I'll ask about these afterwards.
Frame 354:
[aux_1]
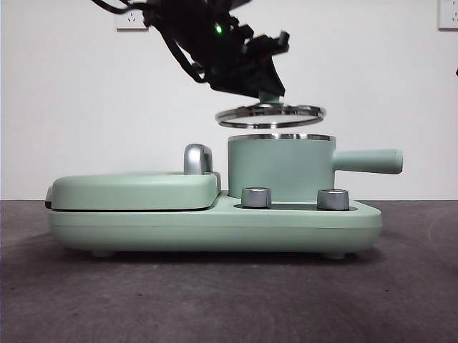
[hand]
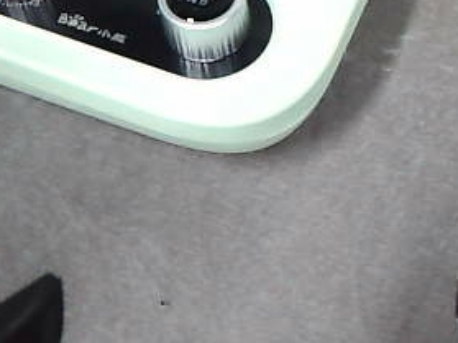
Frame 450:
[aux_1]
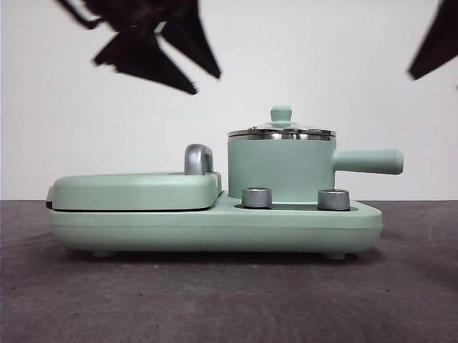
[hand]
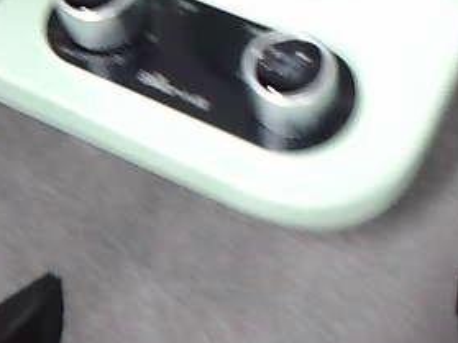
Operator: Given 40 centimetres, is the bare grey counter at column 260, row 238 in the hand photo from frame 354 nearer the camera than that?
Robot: yes
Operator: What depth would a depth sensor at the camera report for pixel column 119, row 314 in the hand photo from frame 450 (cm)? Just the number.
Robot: 30.3
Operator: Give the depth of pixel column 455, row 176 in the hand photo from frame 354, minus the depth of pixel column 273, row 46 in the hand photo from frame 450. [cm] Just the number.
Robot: 4.2
